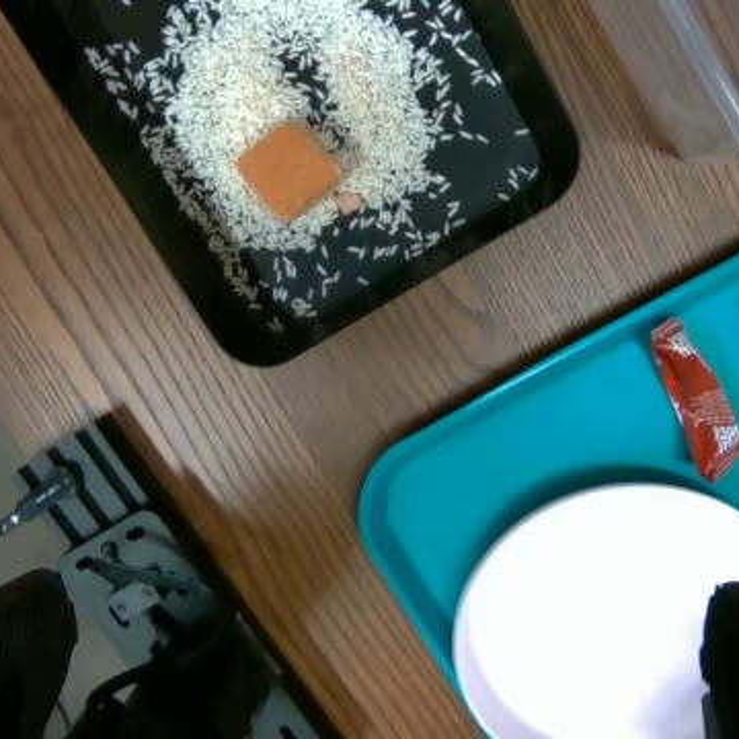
Q: If you had to point to where the red candy wrapper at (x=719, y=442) is, would you point right or left of centre?
A: Right
Q: If you subtract the horizontal image position of the red candy wrapper from that of the orange cube at (x=290, y=167), measured from the left edge, is the result positive?
A: No
Q: Which side border of the image, right or left, has more space between it and the teal tray at (x=573, y=430)?
A: Left
Q: If each half of the frame held a separate inventory, which half's inventory, left or right, would contain the teal tray at (x=573, y=430)?
A: Right
